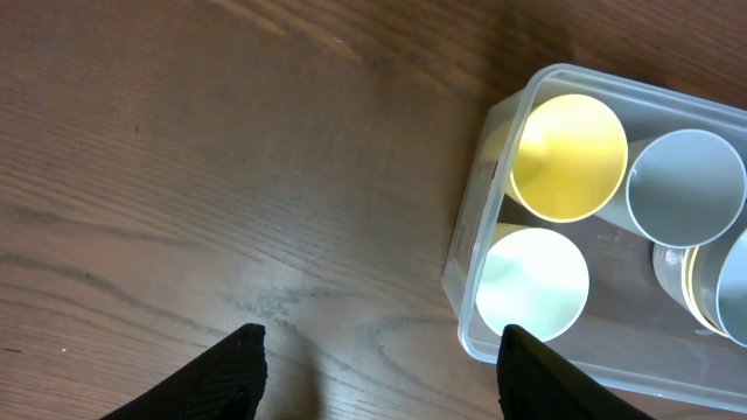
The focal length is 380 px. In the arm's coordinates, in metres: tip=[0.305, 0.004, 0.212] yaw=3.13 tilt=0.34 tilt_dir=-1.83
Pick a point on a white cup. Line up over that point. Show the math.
White cup: pixel (675, 203)
Spot straight below the gripper: (352, 216)
Error right in the picture ≈ 0.230 m
Error up in the picture ≈ 0.020 m
Picture right, in the arm's axes = (cos(yaw), sin(yaw)) = (cos(3.13), sin(3.13)) = (-1.000, 0.012)
Picture up, in the arm's axes = (-sin(yaw), cos(yaw)) = (-0.012, -1.000)
Move = error right * picture right + error up * picture up = 0.230 * (-1.000, 0.012) + 0.020 * (-0.012, -1.000) = (-0.230, -0.017) m
Target = tip + move = (0.305, 0.004) + (-0.230, -0.017) = (0.075, -0.013) m
Distance to move = sqrt((-0.230)^2 + (-0.017)^2) = 0.231 m
Lined up before the move (within 0.02 m)? 0.231 >= 0.02, so no
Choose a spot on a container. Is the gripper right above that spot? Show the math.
Container: pixel (636, 343)
Spot straight below the gripper: (352, 216)
Error right in the picture ≈ 0.267 m
Error up in the picture ≈ -0.120 m
Picture right, in the arm's axes = (cos(yaw), sin(yaw)) = (cos(3.13), sin(3.13)) = (-1.000, 0.012)
Picture up, in the arm's axes = (-sin(yaw), cos(yaw)) = (-0.012, -1.000)
Move = error right * picture right + error up * picture up = 0.267 * (-1.000, 0.012) + (-0.120) * (-0.012, -1.000) = (-0.266, 0.123) m
Target = tip + move = (0.305, 0.004) + (-0.266, 0.123) = (0.039, 0.127) m
Distance to move = sqrt((-0.266)^2 + 0.123^2) = 0.293 m
Lined up (within 0.02 m)? 0.293 >= 0.02, so no
